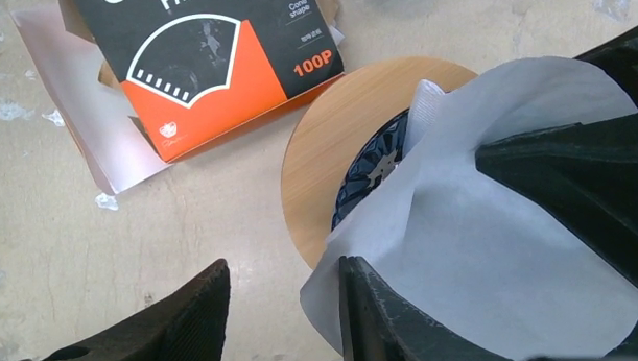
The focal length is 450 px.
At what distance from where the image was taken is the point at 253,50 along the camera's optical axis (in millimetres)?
279

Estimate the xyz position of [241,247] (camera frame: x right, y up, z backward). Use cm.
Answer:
(-6.1, -5.3, -35.3)

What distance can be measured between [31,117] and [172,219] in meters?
0.124

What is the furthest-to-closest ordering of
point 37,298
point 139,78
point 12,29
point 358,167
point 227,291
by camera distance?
point 37,298
point 12,29
point 139,78
point 358,167
point 227,291

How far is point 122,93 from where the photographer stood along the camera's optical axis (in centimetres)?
29.4

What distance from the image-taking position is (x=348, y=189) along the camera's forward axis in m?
0.197

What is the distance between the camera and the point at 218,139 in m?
0.293

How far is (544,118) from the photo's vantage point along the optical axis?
14.5cm

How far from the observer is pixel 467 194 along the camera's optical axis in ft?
0.541

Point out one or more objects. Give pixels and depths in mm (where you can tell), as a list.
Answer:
- blue ribbed dripper (373,168): 198 mm
- white paper coffee filter (492,247)

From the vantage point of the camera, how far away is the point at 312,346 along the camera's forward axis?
0.375 meters

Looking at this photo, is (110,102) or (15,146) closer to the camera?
(110,102)

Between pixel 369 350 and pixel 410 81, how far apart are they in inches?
5.71

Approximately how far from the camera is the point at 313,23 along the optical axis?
0.279 m

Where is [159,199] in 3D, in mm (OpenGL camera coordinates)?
(-122, -15, -340)

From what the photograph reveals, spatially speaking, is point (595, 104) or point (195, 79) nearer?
point (595, 104)

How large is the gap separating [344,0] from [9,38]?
23.8 cm

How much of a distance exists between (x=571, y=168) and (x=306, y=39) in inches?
7.33
